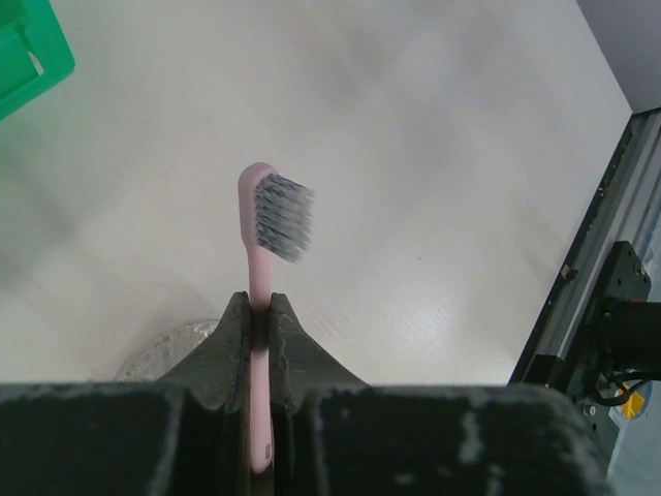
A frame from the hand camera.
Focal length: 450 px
**Question:** How far from the tips of my gripper is the pink toothbrush @ (275, 198) (centimetres)?
**Answer:** About 5.3 cm.

